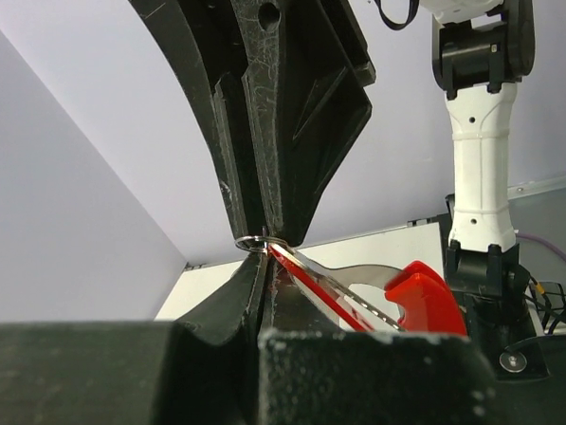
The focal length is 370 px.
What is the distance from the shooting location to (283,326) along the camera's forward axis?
0.076m

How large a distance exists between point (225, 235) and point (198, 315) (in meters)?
0.936

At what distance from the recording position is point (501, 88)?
1.317 feet

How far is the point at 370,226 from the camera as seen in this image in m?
0.874

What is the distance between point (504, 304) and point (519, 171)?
1.091ft

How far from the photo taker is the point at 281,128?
130 mm

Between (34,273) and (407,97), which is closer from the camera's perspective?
(407,97)

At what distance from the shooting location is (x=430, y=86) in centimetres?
65.6

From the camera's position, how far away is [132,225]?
38.20 inches

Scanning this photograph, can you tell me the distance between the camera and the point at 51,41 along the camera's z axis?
0.771 meters

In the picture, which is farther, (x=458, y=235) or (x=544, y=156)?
(x=544, y=156)

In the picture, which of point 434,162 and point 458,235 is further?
point 434,162

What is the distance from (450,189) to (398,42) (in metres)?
0.316

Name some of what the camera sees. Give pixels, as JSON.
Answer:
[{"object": "keyring", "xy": [306, 282]}]

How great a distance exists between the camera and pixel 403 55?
0.635 meters

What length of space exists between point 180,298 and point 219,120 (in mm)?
909

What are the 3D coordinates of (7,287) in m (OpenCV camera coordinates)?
(-0.512, 0.140, 0.681)

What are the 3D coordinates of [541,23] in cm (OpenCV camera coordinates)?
(39.5, -28.8, 56.5)
